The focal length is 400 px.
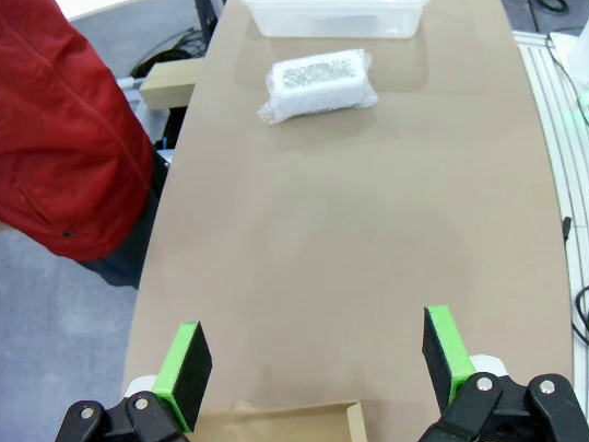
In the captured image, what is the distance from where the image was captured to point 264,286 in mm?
513

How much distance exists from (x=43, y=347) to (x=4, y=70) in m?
1.55

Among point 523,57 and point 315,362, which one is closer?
point 315,362

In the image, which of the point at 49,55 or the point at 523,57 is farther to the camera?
the point at 523,57

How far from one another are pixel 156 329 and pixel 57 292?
4.760 ft

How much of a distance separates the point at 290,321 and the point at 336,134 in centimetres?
28.5

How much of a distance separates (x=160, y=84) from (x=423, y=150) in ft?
4.65

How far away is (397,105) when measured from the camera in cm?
59.7

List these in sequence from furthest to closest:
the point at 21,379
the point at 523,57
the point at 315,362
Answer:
the point at 21,379
the point at 523,57
the point at 315,362

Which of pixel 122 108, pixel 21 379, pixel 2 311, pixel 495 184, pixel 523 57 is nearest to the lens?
pixel 495 184

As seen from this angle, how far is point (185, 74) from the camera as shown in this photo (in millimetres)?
1626

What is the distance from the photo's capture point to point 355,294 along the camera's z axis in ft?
1.61

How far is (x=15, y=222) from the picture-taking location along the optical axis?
0.56 meters

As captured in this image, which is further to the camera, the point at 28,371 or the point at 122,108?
the point at 28,371

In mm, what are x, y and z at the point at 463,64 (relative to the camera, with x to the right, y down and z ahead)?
(296, -275, 615)

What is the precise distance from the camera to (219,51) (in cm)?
70.6

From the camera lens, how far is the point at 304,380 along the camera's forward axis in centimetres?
45.8

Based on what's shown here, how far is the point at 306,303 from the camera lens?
0.50 meters

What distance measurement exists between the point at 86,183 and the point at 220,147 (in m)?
0.23

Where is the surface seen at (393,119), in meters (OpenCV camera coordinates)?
(0.153, -0.156, 0.588)

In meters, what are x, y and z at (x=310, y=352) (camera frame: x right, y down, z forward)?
(0.019, 0.162, 0.471)

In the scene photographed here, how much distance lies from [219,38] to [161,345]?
57.5 centimetres

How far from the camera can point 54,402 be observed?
139.9cm
